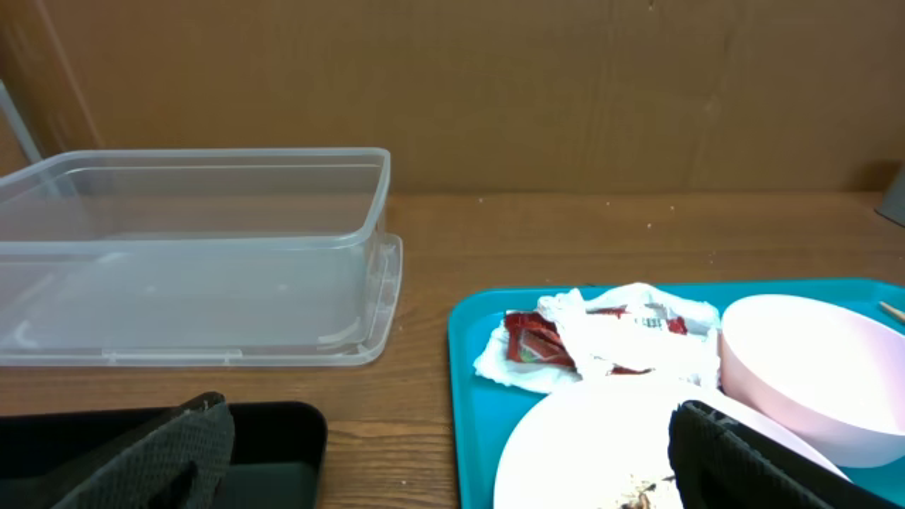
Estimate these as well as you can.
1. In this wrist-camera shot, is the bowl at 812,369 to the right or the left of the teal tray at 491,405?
right
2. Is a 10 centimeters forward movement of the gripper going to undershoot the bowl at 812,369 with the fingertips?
yes
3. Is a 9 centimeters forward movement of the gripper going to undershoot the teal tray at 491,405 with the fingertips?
yes
